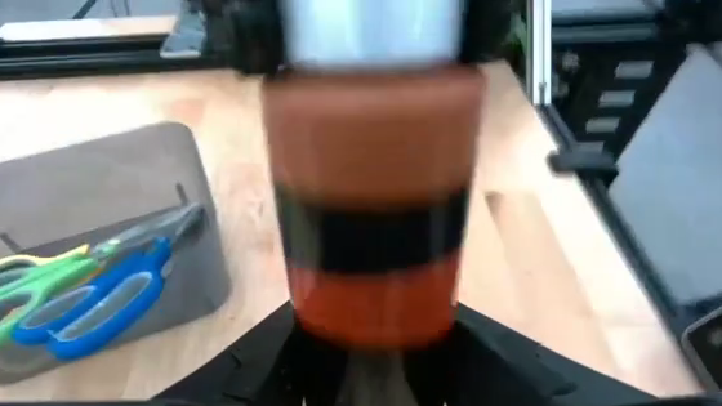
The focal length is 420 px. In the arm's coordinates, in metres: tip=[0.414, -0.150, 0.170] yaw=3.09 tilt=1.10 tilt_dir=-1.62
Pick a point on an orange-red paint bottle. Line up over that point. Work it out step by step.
Orange-red paint bottle: at (370, 245)
Spot straight below the gripper: (367, 310)
Error right in the image ≈ -0.003 m
Error up in the image ≈ -0.016 m, after correcting for the viewing angle (in raw pixels, the point is above the landing spot)
Image right, in the arm's axes = (cos(yaw), sin(yaw)) = (cos(3.09), sin(3.09)) = (-0.999, 0.052)
Image up, in the arm's axes = (-sin(yaw), cos(yaw)) = (-0.052, -0.999)
Move = error right · image right + error up · image up = -0.003 · (-0.999, 0.052) + (-0.016) · (-0.052, -0.999) = (0.004, 0.016) m
Goal = tip + move = (0.414, -0.150) + (0.004, 0.016) = (0.418, -0.134) m
Length of the move = √(0.004² + 0.016²) = 0.016 m
Already lined up (within 0.02 m)? 0.016 < 0.02, so yes
